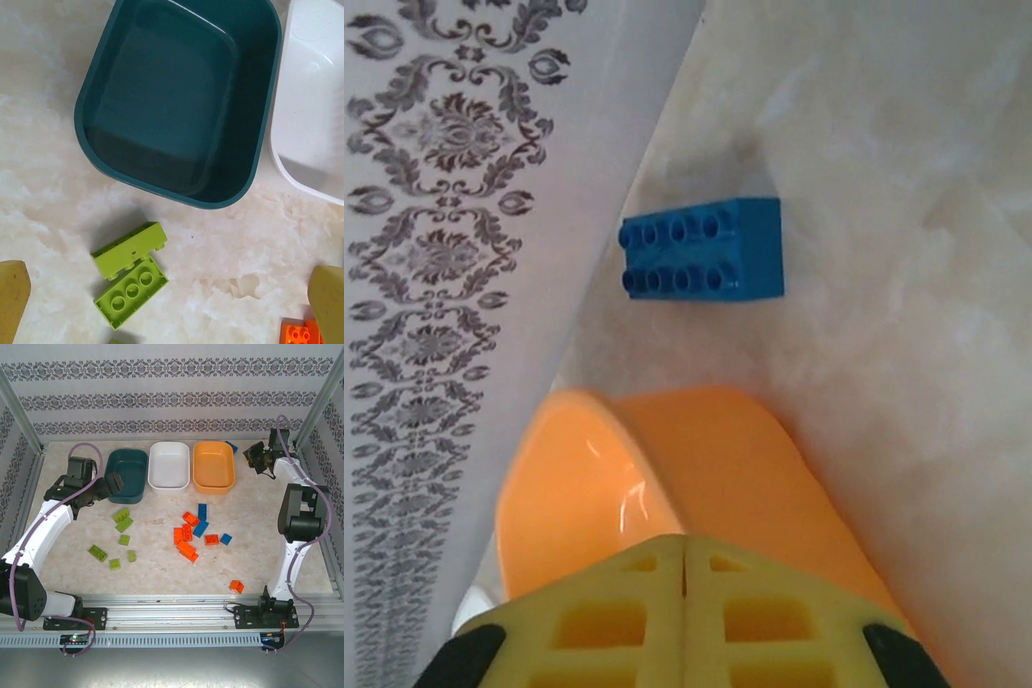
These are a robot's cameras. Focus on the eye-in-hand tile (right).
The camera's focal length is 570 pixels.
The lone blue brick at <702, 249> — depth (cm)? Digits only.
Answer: 18.4
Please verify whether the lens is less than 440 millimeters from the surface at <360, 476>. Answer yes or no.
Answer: yes
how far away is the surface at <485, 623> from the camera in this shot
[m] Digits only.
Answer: 0.063
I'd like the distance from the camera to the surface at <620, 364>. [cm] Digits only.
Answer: 27.2
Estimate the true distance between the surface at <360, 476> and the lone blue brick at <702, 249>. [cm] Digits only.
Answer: 26.9
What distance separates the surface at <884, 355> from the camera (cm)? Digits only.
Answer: 16.0
